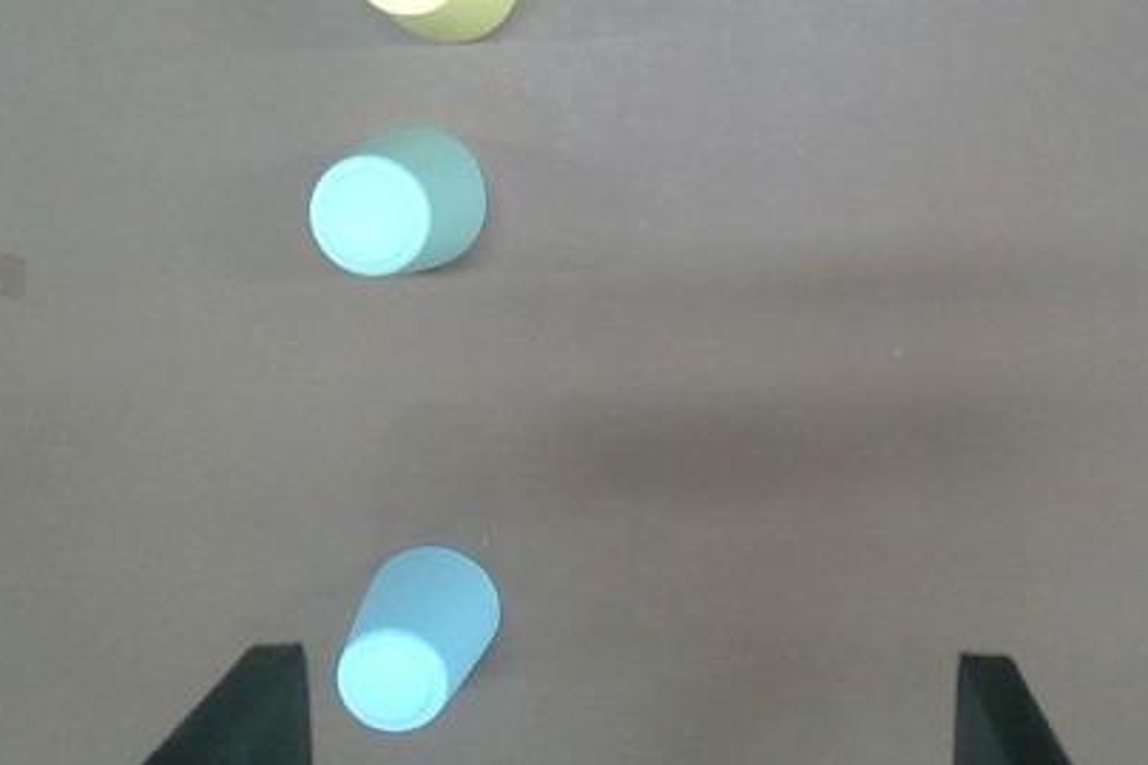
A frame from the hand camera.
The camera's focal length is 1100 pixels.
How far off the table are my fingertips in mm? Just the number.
434
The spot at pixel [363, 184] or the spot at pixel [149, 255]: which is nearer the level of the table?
spot at pixel [149, 255]
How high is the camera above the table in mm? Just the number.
585
